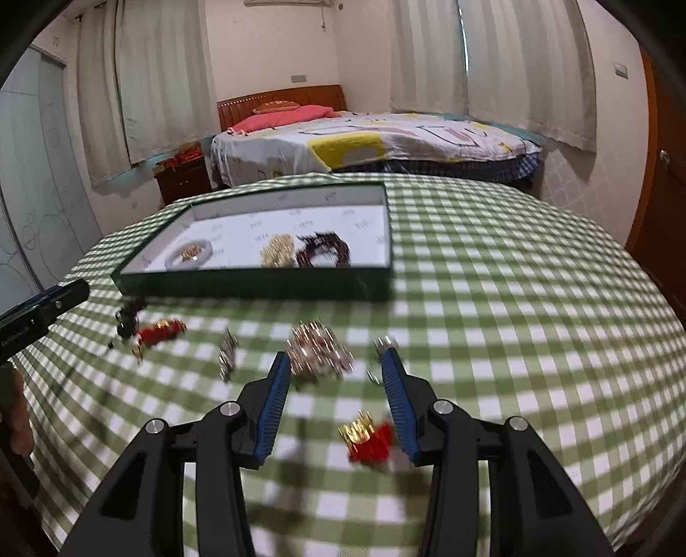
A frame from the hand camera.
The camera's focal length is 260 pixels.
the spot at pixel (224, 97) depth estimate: 1.834 m.
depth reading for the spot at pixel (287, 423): 0.139 m.
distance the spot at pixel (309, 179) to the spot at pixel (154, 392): 0.502 m.
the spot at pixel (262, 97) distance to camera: 1.981 m.
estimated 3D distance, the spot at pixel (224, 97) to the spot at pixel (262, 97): 0.383 m.
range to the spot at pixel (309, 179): 0.531 m.
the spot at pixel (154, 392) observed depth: 0.156 m.
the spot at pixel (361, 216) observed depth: 0.332 m.
